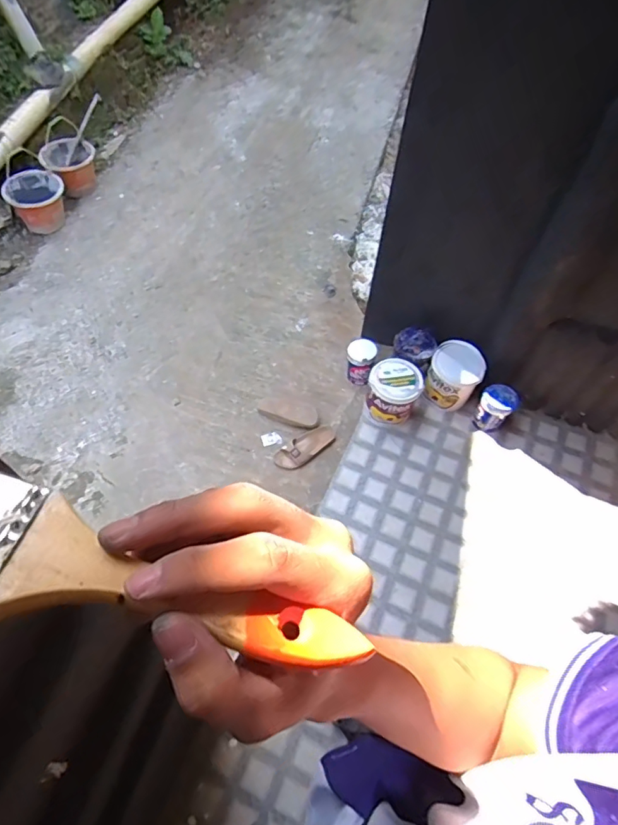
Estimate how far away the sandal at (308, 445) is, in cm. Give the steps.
Endpoints: (277, 466), (333, 429)
True size ≈ 25.2 cm
Size in the image = √((333 − 277)² + (466 − 429)²) = 67 px
Focal length ≈ 490 px
Depth = focal length × true size / size in the image = 490 × 25.2 / 67 = 184.3 cm
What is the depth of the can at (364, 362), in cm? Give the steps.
Endpoints: (367, 338), (352, 384)
True size ≈ 19.0 cm
Size in the image = √((367 − 352)² + (384 − 338)²) = 48 px
Depth = focal length × true size / size in the image = 490 × 19.0 / 48 = 194.0 cm
